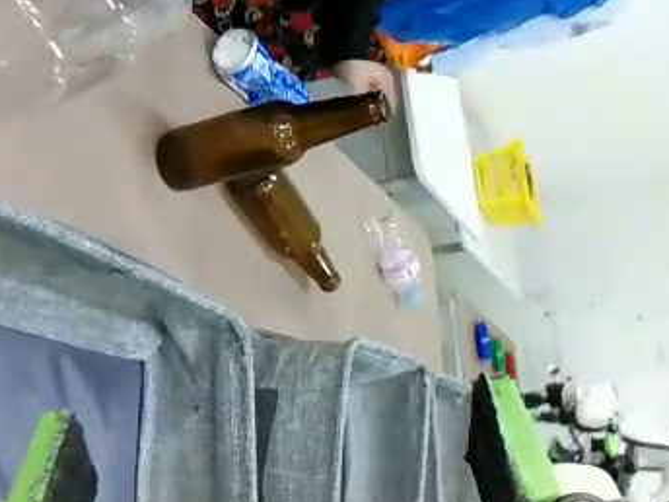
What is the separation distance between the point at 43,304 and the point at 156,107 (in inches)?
9.15

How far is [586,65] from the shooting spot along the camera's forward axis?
2866 millimetres

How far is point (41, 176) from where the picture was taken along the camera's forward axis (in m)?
0.43

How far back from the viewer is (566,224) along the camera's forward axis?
12.029 ft

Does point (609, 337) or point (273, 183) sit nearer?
point (273, 183)

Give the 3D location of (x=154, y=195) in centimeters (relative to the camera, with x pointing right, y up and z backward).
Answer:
(-14.3, 4.4, -54.8)

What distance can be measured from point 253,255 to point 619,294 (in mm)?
3243

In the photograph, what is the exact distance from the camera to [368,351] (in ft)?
2.01

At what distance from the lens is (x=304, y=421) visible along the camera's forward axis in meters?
0.54

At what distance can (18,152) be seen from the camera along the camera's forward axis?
1.358 ft

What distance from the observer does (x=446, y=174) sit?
179.2 cm

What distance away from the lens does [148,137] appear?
1.817ft

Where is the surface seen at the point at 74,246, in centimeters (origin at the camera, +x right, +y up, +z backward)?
(-13.0, 0.2, -33.8)

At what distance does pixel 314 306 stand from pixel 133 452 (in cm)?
36.6

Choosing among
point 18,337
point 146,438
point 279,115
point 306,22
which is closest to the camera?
point 18,337

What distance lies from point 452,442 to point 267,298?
1.860ft

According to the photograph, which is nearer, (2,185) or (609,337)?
(2,185)

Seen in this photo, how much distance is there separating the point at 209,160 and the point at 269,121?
2.36 inches

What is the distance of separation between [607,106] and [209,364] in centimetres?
306.3

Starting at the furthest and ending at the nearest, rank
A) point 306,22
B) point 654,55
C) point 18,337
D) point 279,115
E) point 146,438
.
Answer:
point 654,55 > point 306,22 > point 279,115 > point 146,438 > point 18,337

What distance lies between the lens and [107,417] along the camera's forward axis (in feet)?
1.47

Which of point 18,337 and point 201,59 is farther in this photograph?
point 201,59

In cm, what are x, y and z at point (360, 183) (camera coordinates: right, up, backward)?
(4.0, 9.8, -103.5)
